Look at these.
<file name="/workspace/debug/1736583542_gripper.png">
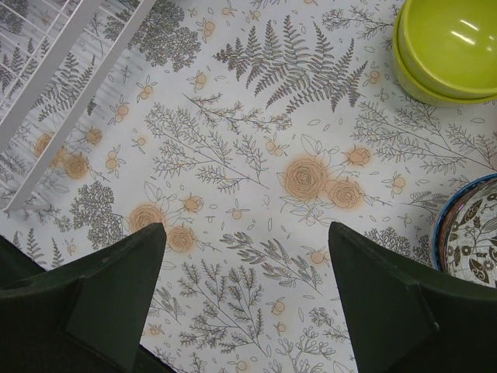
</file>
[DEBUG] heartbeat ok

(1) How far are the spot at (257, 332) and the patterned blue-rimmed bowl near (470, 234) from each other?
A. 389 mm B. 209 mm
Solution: B. 209 mm
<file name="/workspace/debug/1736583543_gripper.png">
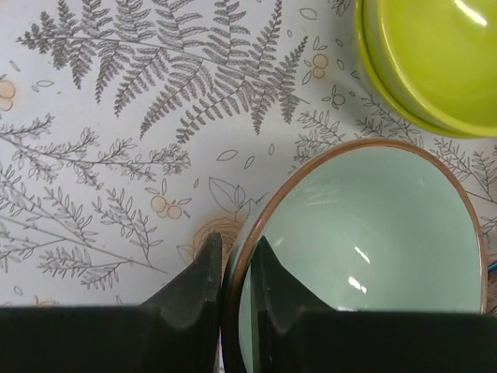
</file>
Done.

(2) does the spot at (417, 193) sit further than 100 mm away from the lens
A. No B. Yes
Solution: B. Yes
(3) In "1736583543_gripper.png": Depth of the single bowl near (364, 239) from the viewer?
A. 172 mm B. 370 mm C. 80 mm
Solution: A. 172 mm
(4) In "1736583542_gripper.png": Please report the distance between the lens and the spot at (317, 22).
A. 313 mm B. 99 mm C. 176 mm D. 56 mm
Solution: A. 313 mm
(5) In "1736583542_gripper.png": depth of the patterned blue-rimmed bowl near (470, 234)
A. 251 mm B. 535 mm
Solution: A. 251 mm
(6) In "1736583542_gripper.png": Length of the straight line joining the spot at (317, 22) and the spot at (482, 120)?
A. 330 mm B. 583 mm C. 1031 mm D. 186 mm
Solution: D. 186 mm
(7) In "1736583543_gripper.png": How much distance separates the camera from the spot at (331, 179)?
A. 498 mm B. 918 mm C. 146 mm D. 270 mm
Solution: C. 146 mm
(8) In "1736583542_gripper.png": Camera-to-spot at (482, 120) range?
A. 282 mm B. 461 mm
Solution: A. 282 mm
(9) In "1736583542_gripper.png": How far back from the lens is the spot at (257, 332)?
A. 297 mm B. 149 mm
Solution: A. 297 mm
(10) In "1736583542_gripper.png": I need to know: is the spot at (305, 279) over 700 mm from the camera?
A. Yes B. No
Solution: B. No
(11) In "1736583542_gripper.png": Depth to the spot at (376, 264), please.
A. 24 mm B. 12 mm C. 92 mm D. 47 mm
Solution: C. 92 mm
